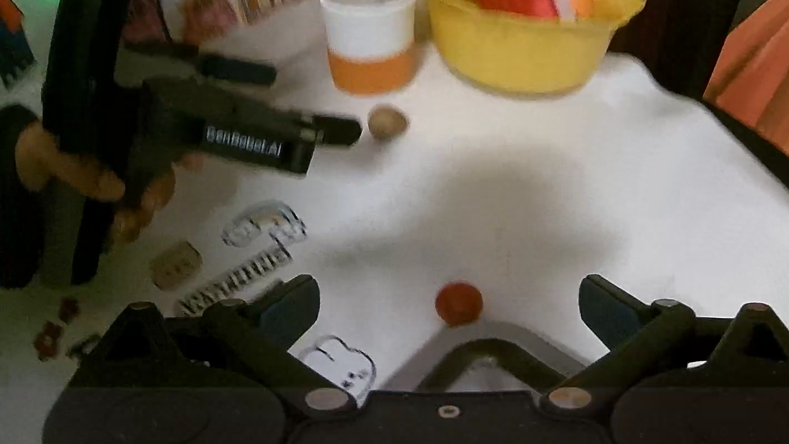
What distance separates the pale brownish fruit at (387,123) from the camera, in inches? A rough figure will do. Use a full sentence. The z-distance from the camera to the pale brownish fruit at (387,123) is 13 in.
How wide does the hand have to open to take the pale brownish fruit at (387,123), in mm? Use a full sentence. Measured across, the pale brownish fruit at (387,123) comes to 30 mm.
